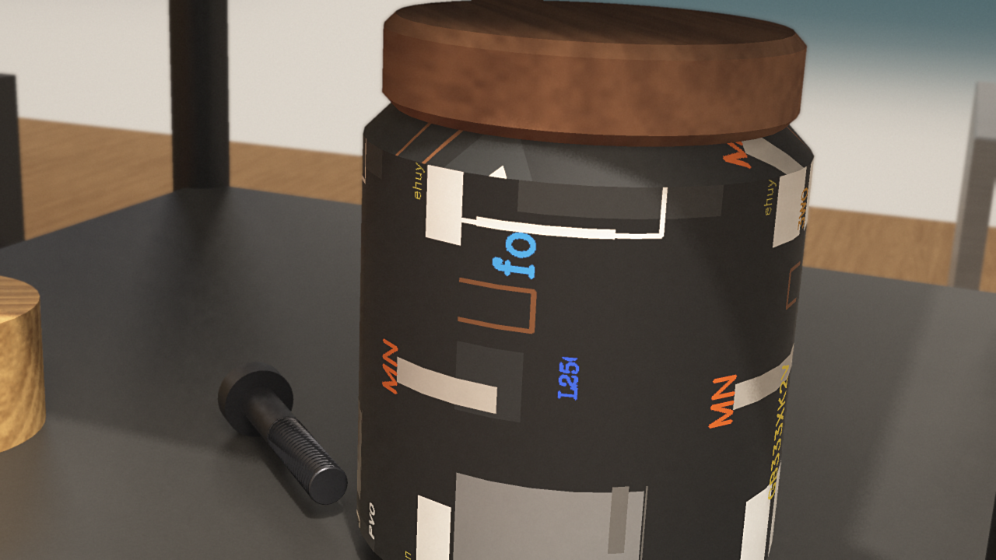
Need depth of the bolt at (268, 414) from the camera. No need to be exact.
Answer: Its depth is about 0.28 m.
Need depth of the jar at (579, 281) from the camera. No need to be exact.
Answer: Its depth is about 0.20 m.
Need depth of the point at (538, 6) from the camera. No need to be exact.
Answer: Its depth is about 0.25 m.
Need depth of the point at (722, 253) from the camera. No need to be exact.
Answer: Its depth is about 0.21 m.
Need depth of the point at (453, 351) from the camera. No need to be exact.
Answer: Its depth is about 0.21 m.
